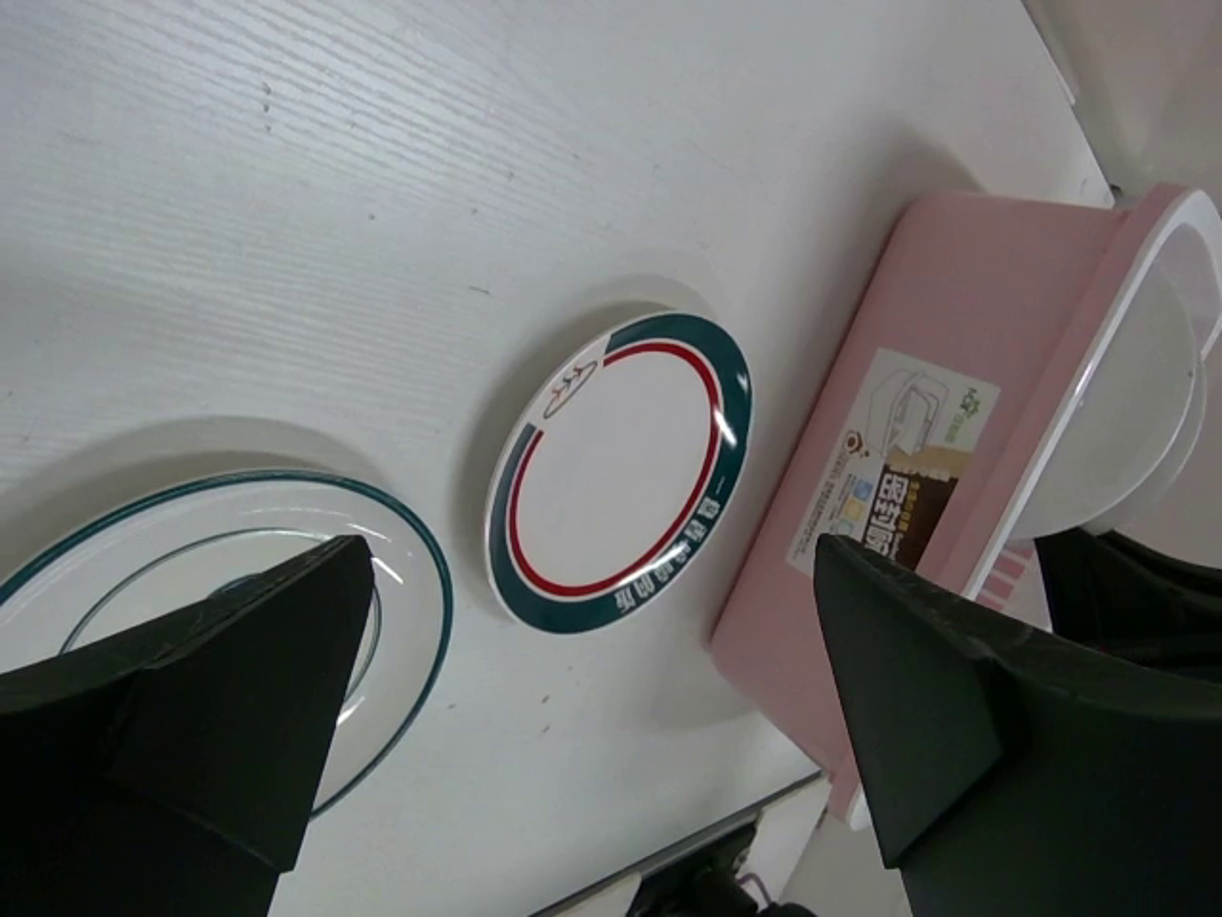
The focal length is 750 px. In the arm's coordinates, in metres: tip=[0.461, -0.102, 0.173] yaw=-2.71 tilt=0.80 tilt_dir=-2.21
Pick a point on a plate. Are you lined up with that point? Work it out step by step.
Plate: pixel (621, 459)
Where the gripper would land, going straight down: (291, 345)
Offset right in the image ≈ 0.145 m
Offset up in the image ≈ -0.100 m
Image right, in the arm's axes = (cos(yaw), sin(yaw)) = (cos(-2.71), sin(-2.71)) = (-0.908, -0.418)
Image up, in the arm's axes = (-sin(yaw), cos(yaw)) = (0.418, -0.908)
Move = offset right × image right + offset up × image up = 0.145 × (-0.908, -0.418) + (-0.100) × (0.418, -0.908) = (-0.173, 0.030) m
New position = tip + move = (0.461, -0.102) + (-0.173, 0.030) = (0.288, -0.072) m
Length of the move = √((-0.173)² + 0.030²) = 0.176 m
Lined up (within 0.02 m)? 0.176 ≥ 0.02, so no
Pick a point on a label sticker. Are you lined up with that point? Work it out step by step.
Label sticker: pixel (919, 415)
Where the gripper would land, going straight down: (291, 345)
Offset right in the image ≈ 0.317 m
Offset up in the image ≈ -0.108 m
Image right, in the arm's axes = (cos(yaw), sin(yaw)) = (cos(-2.71), sin(-2.71)) = (-0.908, -0.418)
Image up, in the arm's axes = (-sin(yaw), cos(yaw)) = (0.418, -0.908)
Move = offset right × image right + offset up × image up = 0.317 × (-0.908, -0.418) + (-0.108) × (0.418, -0.908) = (-0.333, -0.034) m
New position = tip + move = (0.461, -0.102) + (-0.333, -0.034) = (0.128, -0.136) m
Length of the move = √((-0.333)² + (-0.034)²) = 0.335 m
Lined up (within 0.02 m)? 0.335 ≥ 0.02, so no
